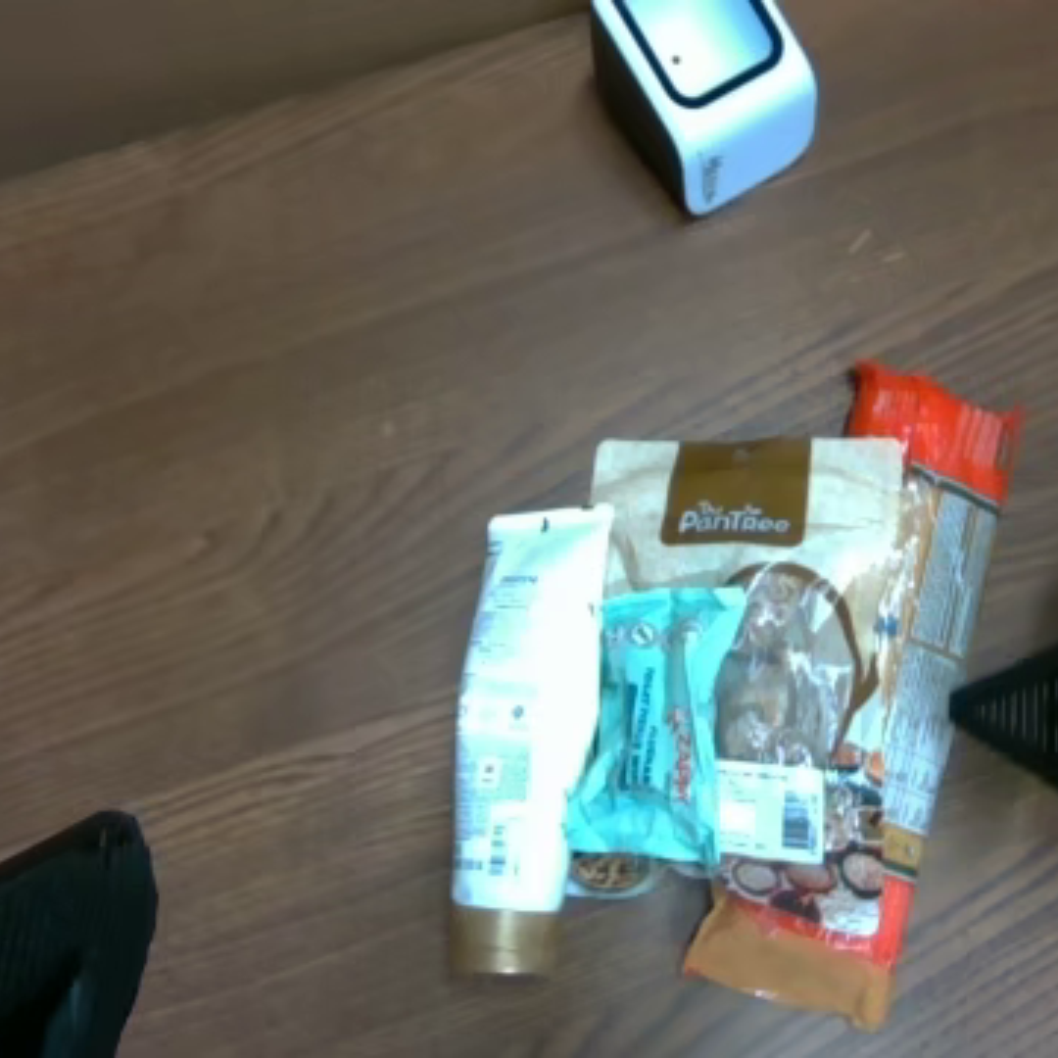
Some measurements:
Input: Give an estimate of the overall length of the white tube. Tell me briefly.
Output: The estimate for the length of the white tube is 0.213 metres.
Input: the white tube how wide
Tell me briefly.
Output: In reality, the white tube is 0.060 metres wide.
